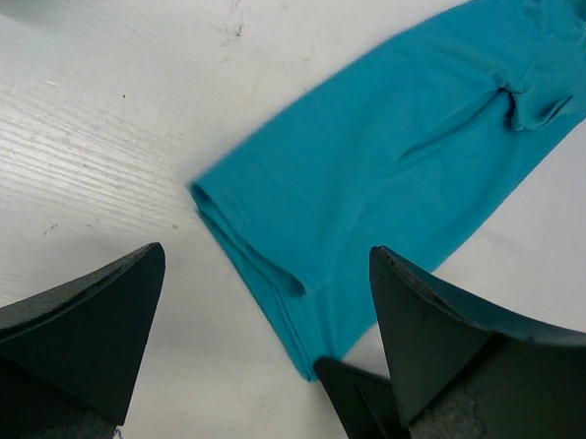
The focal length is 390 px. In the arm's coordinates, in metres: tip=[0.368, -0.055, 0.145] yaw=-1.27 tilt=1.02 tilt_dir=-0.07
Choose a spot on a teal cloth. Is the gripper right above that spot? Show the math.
Teal cloth: pixel (404, 151)
Spot straight below the gripper: (177, 236)
Error right in the image ≈ 0.196 m
Error up in the image ≈ 0.074 m
Image right, in the arm's axes = (cos(yaw), sin(yaw)) = (cos(-1.27), sin(-1.27)) = (0.296, -0.955)
Image up, in the arm's axes = (-sin(yaw), cos(yaw)) = (0.955, 0.296)
Move = error right × image right + error up × image up = 0.196 × (0.296, -0.955) + 0.074 × (0.955, 0.296) = (0.129, -0.165) m
Target = tip + move = (0.368, -0.055) + (0.129, -0.165) = (0.497, -0.220) m
Distance to move = √(0.129² + (-0.165)²) = 0.209 m
Lined up (within 0.02 m)? 0.209 ≥ 0.02, so no
